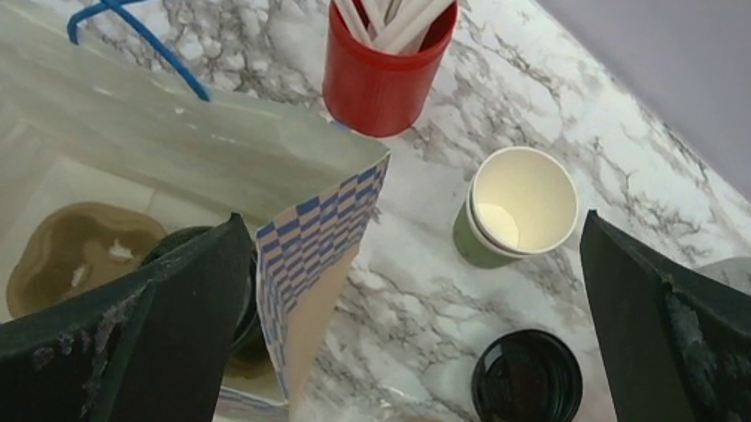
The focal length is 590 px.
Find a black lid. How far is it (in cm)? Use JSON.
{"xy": [528, 378], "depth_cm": 51.9}
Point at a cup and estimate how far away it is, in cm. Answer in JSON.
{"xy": [376, 90], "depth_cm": 50.6}
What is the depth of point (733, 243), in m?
0.639
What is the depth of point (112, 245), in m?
0.482
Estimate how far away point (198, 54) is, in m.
0.588
